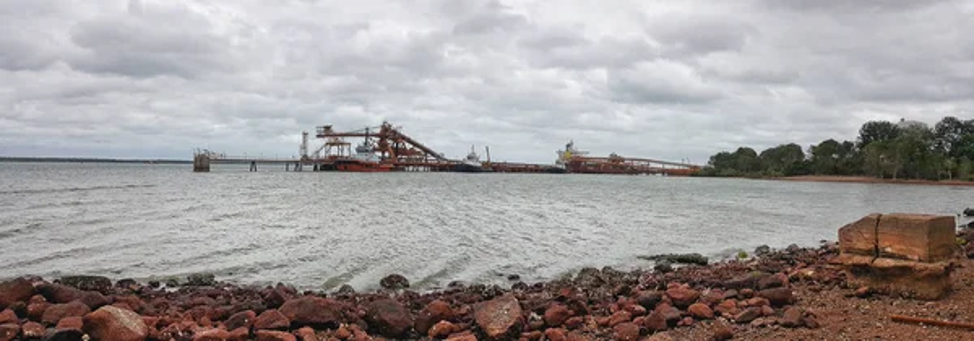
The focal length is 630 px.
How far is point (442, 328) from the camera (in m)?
8.25
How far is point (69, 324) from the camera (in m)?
7.35
